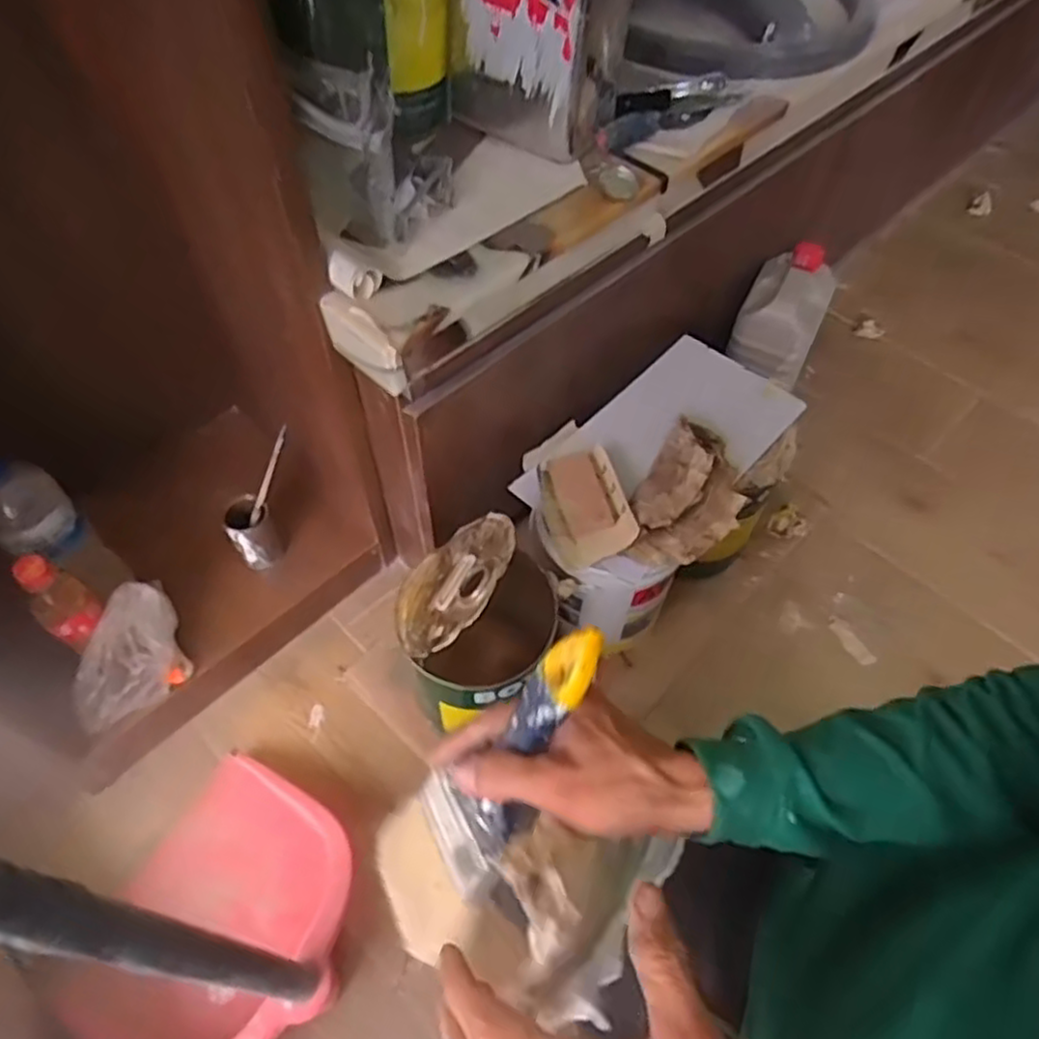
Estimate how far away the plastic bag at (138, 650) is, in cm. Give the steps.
Edge pixels: (160, 586), (87, 734)
Real size ≈ 17.9 cm
Apparent size = √((160 − 87)² + (734 − 586)²) = 165 px
Focal length ≈ 730 px
Depth = focal length × real size ÷ apparent size = 730 × 17.9 ÷ 165 = 79.2 cm
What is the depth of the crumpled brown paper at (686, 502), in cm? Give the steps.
Edge pixels: (712, 431), (637, 561)
Real size ≈ 15.9 cm
Apparent size = √((712 − 637)² + (561 − 431)²) = 150 px
Depth = focal length × real size ÷ apparent size = 730 × 15.9 ÷ 150 = 77.4 cm
